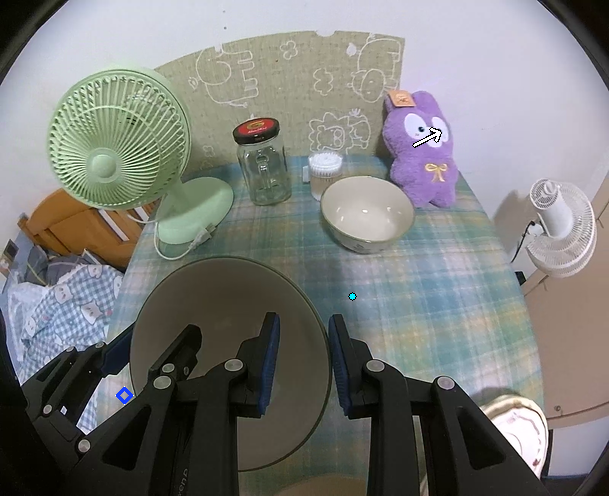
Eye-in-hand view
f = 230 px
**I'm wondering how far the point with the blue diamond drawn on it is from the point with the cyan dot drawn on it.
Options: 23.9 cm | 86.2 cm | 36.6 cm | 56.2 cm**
36.6 cm

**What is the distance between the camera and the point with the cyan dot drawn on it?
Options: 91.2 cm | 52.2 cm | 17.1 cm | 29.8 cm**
29.8 cm

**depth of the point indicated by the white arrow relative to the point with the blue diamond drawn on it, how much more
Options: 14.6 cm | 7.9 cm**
7.9 cm

